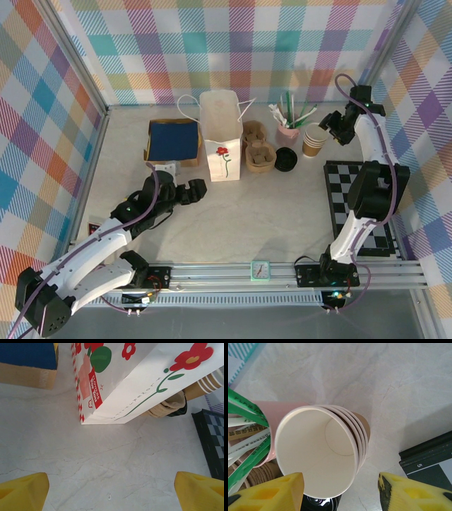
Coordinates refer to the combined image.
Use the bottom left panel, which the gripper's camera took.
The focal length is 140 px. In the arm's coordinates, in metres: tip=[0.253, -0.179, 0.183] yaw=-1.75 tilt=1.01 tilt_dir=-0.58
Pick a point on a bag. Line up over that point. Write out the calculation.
Bag: pixel (140, 381)
Where the gripper would land: (57, 486)
Error right in the picture ≈ 0.045 m
Error up in the picture ≈ 0.113 m
Picture right, in the arm's axes = (cos(yaw), sin(yaw)) = (cos(-1.75), sin(-1.75)) = (-0.178, -0.984)
Picture up, in the arm's axes = (-sin(yaw), cos(yaw)) = (0.984, -0.178)
Move = error right × picture right + error up × picture up = 0.045 × (-0.178, -0.984) + 0.113 × (0.984, -0.178) = (0.103, -0.064) m
Goal = tip + move = (0.253, -0.179) + (0.103, -0.064) = (0.356, -0.243) m
Length of the move = √(0.103² + (-0.064)²) = 0.121 m
Already lined up (within 0.02 m)? 0.121 ≥ 0.02, so no
